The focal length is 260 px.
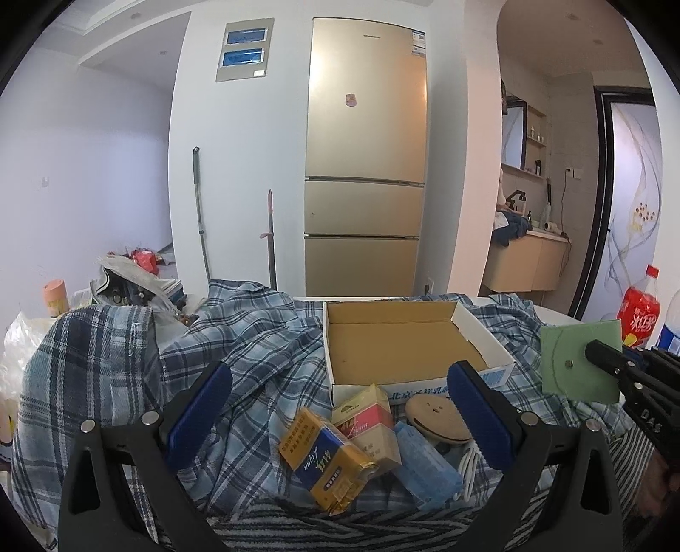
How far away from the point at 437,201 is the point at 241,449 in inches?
61.87

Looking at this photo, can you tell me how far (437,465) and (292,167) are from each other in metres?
1.576

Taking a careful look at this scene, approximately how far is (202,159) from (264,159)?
408mm

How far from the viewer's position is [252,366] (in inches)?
11.37

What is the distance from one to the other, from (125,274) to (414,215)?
1.089 metres

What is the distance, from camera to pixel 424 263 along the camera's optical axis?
1.658 m

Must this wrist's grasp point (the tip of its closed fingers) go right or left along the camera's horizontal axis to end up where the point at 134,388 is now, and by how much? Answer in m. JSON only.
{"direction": "left", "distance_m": 0.121}

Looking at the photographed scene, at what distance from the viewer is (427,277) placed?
1.617 metres

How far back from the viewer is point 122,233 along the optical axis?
7.028 feet

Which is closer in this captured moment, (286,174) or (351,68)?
(351,68)

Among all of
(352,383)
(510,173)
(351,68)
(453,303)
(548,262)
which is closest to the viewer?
(352,383)

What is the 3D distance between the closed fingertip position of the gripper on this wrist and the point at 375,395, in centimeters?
11.6

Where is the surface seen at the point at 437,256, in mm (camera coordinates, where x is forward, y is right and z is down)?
(1476, 586, -181)

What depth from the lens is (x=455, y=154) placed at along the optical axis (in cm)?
118.0

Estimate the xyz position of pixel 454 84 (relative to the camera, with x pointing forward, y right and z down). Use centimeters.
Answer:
(102.5, 64.2, -113.1)

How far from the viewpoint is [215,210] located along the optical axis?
1471 mm

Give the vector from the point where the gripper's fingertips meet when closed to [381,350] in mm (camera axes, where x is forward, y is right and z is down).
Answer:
(236, 61, 57)

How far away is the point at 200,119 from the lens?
1.213 m

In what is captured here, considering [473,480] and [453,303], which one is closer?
[473,480]

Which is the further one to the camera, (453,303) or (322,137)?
(322,137)

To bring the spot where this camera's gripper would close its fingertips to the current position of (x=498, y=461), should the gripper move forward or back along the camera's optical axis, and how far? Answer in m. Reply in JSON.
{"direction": "back", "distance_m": 0.073}

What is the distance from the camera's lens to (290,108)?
1.276m

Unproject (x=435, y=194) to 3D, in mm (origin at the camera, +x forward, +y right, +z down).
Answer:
(1459, 587, -567)

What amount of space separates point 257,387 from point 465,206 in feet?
4.253

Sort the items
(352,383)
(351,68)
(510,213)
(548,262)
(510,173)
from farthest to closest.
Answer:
(510,173) → (548,262) → (510,213) → (351,68) → (352,383)

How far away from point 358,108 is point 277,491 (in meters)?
1.177

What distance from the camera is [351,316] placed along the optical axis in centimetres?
42.4
